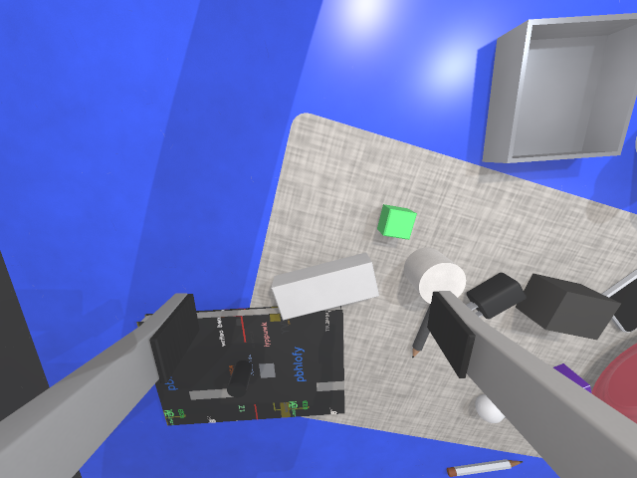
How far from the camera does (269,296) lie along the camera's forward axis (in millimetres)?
299

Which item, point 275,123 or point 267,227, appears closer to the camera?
point 275,123

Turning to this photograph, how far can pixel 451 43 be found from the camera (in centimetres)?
23.1

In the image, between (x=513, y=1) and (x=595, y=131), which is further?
(x=595, y=131)

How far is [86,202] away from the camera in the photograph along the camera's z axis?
26.0 cm

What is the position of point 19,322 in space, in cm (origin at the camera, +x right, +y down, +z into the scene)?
(-115.4, 32.1, 102.9)

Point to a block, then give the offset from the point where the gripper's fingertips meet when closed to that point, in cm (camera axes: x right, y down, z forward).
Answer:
[324, 286], offset (0.8, 1.6, 14.9)

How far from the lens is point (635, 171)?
0.272m

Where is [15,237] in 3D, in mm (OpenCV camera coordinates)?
(-305, -2, 268)

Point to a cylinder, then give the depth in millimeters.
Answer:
(433,273), 251 millimeters

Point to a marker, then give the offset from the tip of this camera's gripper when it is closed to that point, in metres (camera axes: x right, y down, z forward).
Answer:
(421,335), offset (0.122, 0.081, 0.195)

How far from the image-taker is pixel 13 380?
1.112 metres

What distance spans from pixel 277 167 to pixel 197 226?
102 millimetres

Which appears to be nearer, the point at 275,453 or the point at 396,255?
the point at 396,255

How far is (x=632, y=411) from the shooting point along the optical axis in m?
0.367

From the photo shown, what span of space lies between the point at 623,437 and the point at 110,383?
123 mm

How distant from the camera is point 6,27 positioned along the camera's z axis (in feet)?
0.707

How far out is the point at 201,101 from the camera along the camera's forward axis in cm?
23.7

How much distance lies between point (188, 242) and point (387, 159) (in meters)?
0.218

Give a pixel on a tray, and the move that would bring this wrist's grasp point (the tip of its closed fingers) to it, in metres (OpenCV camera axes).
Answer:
(562, 89), offset (0.224, -0.167, 0.127)

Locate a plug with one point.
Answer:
[495,296]

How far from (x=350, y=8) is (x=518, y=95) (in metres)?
0.153

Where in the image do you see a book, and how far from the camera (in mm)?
(276, 358), 306 mm
